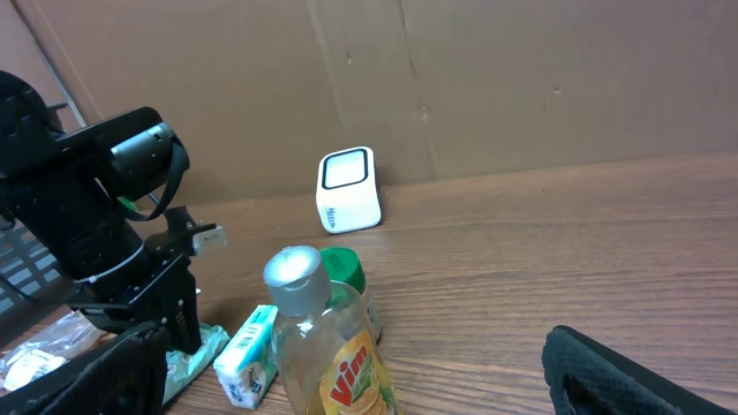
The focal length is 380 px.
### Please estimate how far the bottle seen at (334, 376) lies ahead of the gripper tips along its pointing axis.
Approximately 7.0 centimetres.

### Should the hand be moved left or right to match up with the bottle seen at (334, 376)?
left

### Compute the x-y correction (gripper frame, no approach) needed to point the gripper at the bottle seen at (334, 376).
1.7 centimetres to the left, then 9.3 centimetres down.

